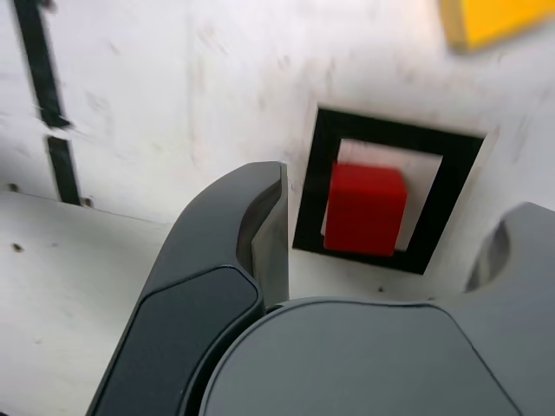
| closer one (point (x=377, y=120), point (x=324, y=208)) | point (x=377, y=120) |
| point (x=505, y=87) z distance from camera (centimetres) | 17.0 |
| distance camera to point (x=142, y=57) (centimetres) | 19.8 |
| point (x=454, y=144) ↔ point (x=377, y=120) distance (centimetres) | 4.5 |
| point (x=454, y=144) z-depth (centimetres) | 18.8 |
